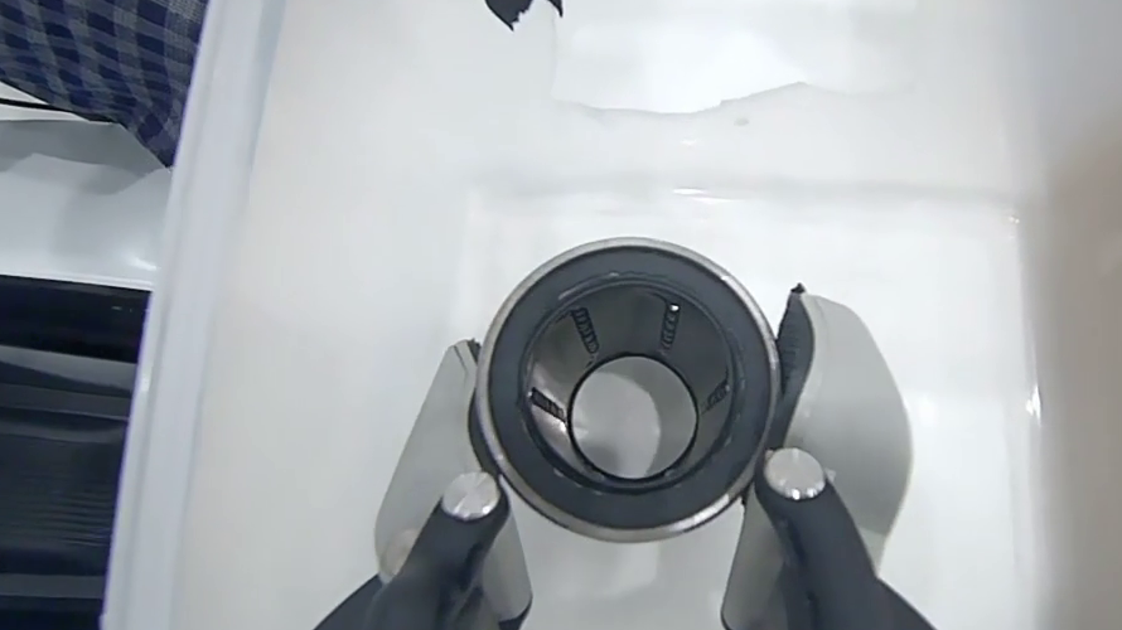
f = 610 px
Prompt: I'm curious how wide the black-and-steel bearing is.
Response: 52 millimetres

